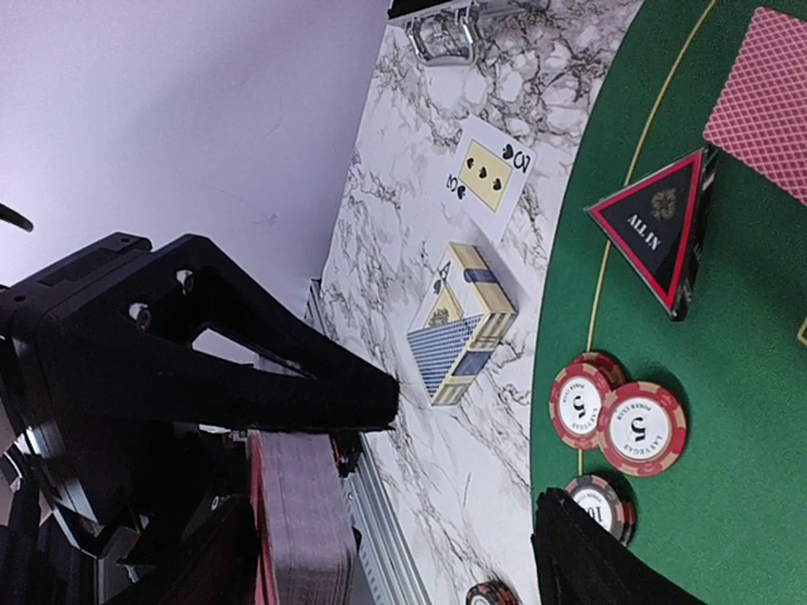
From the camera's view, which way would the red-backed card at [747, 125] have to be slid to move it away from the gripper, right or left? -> right
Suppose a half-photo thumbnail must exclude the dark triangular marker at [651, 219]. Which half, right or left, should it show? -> left
